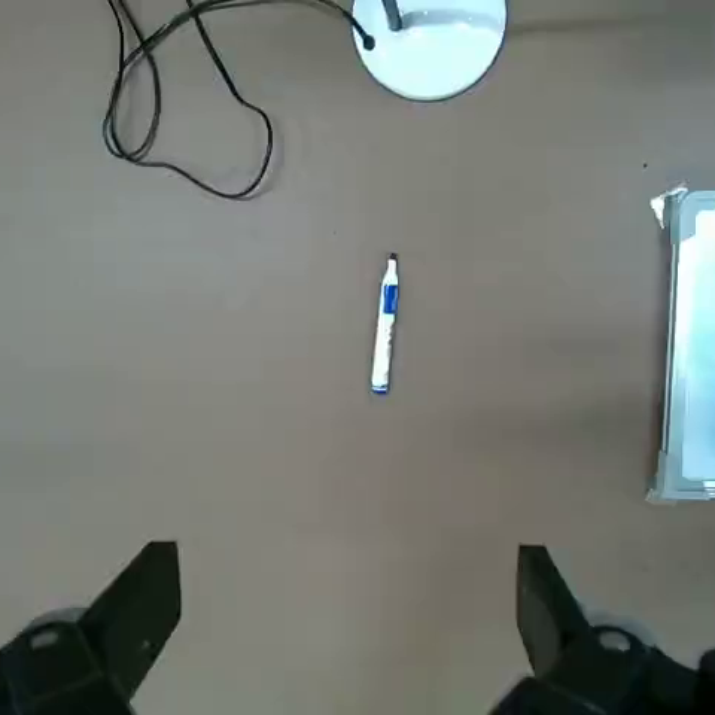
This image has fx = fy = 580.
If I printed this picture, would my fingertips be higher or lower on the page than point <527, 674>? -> higher
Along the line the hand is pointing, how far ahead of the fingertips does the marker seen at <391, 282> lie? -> about 416 mm
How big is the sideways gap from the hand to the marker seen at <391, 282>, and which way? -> 9 mm right
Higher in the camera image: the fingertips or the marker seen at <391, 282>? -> the marker seen at <391, 282>
